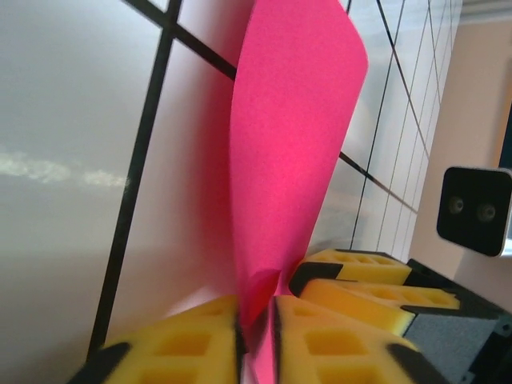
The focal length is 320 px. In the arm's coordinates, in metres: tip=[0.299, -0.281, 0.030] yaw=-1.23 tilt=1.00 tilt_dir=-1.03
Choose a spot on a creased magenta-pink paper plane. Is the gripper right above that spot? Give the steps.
Creased magenta-pink paper plane: at (302, 63)
Spot straight below the gripper: (205, 286)
Gap right in the image: about 0.040 m
Gap up in the image: about 0.071 m
Image right, in the arm's axes = (cos(yaw), sin(yaw)) = (cos(-1.23), sin(-1.23)) = (0.334, -0.942)
Image up, in the arm's axes = (-sin(yaw), cos(yaw)) = (0.942, 0.334)
Move = gap right * image right + gap up * image up = 0.040 * (0.334, -0.942) + 0.071 * (0.942, 0.334) = (0.080, -0.014) m
New position = tip + move = (0.299, -0.281) + (0.080, -0.014) = (0.379, -0.295) m
Length of the move = sqrt(0.080^2 + (-0.014)^2) = 0.081 m
Lined up (within 0.02 m)? 0.081 >= 0.02, so no
